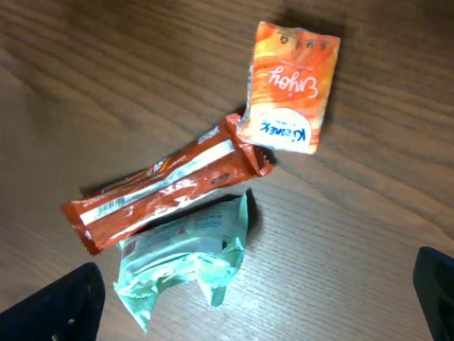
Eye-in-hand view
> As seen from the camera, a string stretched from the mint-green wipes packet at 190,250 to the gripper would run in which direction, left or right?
right
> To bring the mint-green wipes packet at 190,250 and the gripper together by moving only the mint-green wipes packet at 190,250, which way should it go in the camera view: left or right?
right
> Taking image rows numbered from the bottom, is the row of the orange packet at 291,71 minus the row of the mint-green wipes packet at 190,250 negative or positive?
positive
